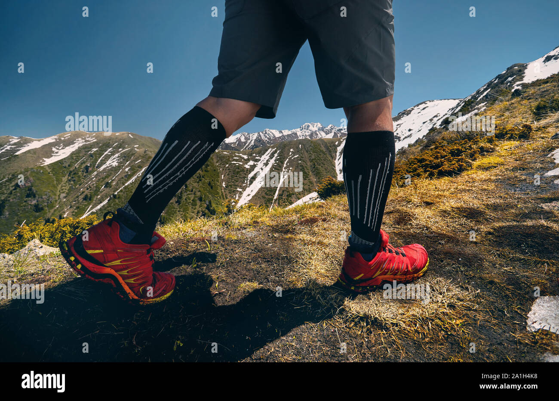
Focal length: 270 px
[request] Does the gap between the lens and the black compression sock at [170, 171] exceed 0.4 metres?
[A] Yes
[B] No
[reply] A
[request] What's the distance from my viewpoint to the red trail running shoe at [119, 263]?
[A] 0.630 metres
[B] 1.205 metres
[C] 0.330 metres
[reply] A
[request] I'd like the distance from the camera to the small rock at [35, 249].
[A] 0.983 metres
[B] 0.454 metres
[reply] A
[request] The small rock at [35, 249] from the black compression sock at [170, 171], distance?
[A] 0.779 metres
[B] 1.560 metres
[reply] A
